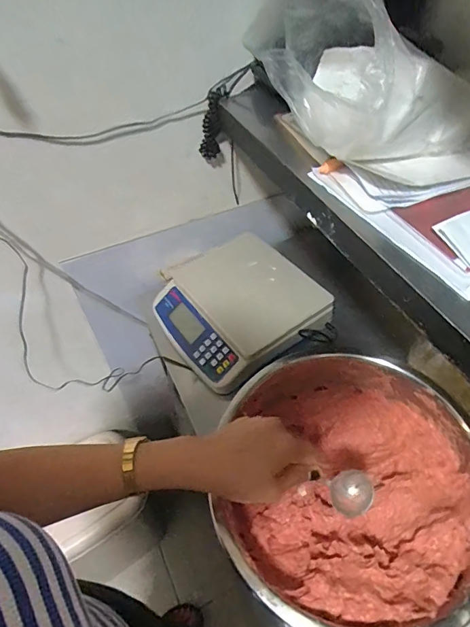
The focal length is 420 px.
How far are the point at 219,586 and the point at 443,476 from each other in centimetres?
91.8

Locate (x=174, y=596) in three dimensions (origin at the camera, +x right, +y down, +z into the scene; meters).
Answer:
(-0.164, 0.762, 1.135)

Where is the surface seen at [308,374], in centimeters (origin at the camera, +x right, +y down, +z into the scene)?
(9.2, 7.6, 52.9)

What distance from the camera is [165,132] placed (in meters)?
0.619

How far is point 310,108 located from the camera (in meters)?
0.393

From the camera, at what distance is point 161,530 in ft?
4.015

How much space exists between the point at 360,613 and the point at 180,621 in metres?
0.939

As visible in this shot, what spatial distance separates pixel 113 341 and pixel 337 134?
0.603m

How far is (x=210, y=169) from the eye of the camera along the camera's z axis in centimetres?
66.4

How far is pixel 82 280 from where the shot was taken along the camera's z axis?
72.3 cm

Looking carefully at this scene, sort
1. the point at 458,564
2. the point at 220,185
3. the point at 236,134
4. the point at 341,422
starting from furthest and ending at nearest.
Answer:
the point at 220,185
the point at 236,134
the point at 341,422
the point at 458,564

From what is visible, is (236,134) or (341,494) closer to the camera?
(341,494)

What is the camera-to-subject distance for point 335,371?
529 mm

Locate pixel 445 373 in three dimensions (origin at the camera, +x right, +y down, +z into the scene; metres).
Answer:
(0.274, 0.077, 0.548)

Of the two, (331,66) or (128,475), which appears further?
(331,66)

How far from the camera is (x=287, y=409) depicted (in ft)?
1.788

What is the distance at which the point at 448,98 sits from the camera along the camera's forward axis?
0.397 meters

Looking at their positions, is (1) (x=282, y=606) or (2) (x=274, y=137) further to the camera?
(2) (x=274, y=137)

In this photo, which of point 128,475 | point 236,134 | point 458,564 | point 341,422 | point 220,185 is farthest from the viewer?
point 220,185

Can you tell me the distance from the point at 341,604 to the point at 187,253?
56.2cm

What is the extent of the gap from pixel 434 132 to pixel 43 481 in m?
0.467

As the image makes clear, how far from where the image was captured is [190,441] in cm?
36.8

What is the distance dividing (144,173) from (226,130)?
0.139 metres
